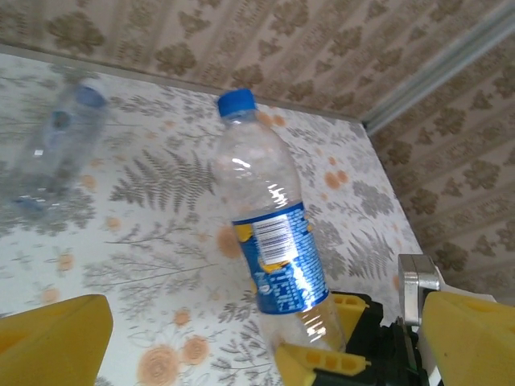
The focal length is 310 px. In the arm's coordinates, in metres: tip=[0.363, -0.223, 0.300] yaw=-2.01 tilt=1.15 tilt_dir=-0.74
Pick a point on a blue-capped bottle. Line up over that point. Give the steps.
Blue-capped bottle: at (258, 181)
Spot straight below the gripper: (99, 376)
Error right in the picture ≈ 0.045 m
Error up in the picture ≈ 0.113 m
Picture right, in the arm's axes = (cos(yaw), sin(yaw)) = (cos(-2.01), sin(-2.01)) = (-0.425, -0.905)
Picture up, in the arm's axes = (-sin(yaw), cos(yaw)) = (0.905, -0.425)
Move = error right * picture right + error up * picture up = 0.045 * (-0.425, -0.905) + 0.113 * (0.905, -0.425) = (0.083, -0.089) m
Goal = tip + move = (0.363, -0.223) + (0.083, -0.089) = (0.446, -0.312) m
Length of the move = sqrt(0.083^2 + (-0.089)^2) = 0.122 m
Already lined up (within 0.02 m)? 0.122 >= 0.02, so no
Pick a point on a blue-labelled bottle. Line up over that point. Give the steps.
Blue-labelled bottle: at (49, 164)
Spot straight below the gripper: (99, 376)
Error right in the picture ≈ -0.109 m
Error up in the picture ≈ 0.201 m
Picture right, in the arm's axes = (cos(yaw), sin(yaw)) = (cos(-2.01), sin(-2.01)) = (-0.425, -0.905)
Picture up, in the arm's axes = (-sin(yaw), cos(yaw)) = (0.905, -0.425)
Move = error right * picture right + error up * picture up = -0.109 * (-0.425, -0.905) + 0.201 * (0.905, -0.425) = (0.228, 0.013) m
Goal = tip + move = (0.363, -0.223) + (0.228, 0.013) = (0.591, -0.210) m
Length of the move = sqrt(0.228^2 + 0.013^2) = 0.228 m
Already lined up (within 0.02 m)? 0.228 >= 0.02, so no
